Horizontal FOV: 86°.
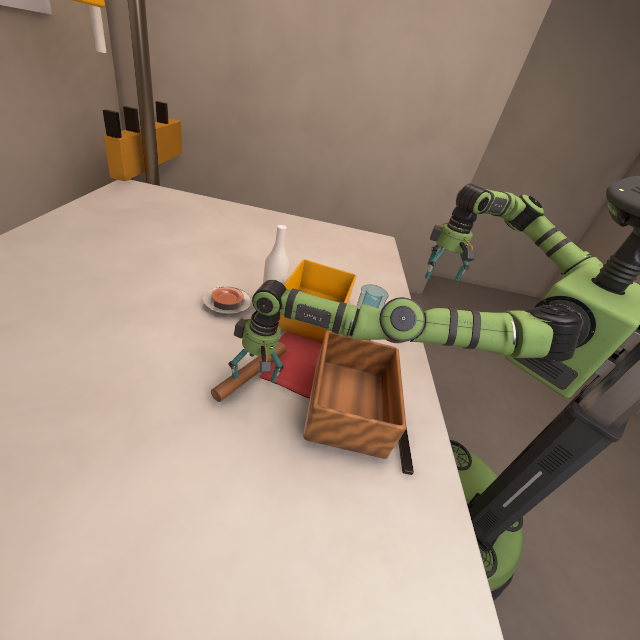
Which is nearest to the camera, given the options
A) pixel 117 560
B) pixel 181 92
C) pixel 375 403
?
pixel 117 560

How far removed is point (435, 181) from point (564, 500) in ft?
6.69

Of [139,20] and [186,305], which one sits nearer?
[186,305]

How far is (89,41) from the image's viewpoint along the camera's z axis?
1.91 metres

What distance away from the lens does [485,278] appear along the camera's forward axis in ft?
10.92

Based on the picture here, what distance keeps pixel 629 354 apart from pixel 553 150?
2615 millimetres

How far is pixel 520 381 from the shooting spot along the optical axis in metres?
2.29

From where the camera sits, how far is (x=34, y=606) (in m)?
0.48

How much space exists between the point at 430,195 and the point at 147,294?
6.942 feet

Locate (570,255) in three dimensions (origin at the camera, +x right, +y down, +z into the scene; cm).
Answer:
(70.9, -18.2, 96.8)

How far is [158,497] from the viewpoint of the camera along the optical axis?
62.1cm

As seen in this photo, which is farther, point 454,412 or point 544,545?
point 454,412

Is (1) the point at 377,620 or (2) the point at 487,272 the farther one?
(2) the point at 487,272

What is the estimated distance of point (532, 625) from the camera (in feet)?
3.97

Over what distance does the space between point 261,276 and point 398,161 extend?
1.61m

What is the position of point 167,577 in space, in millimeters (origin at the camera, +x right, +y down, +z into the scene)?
(-238, 402, 534)

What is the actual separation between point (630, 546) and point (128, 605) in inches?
79.90

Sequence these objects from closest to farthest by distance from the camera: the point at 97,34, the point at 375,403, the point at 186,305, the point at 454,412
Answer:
1. the point at 375,403
2. the point at 186,305
3. the point at 97,34
4. the point at 454,412

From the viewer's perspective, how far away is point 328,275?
121.7 cm

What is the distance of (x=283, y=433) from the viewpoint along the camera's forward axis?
2.547 feet

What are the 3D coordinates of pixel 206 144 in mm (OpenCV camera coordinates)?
(-792, -1225, 2388)

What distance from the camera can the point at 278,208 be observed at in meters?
2.62

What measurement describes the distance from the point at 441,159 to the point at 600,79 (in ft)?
4.12
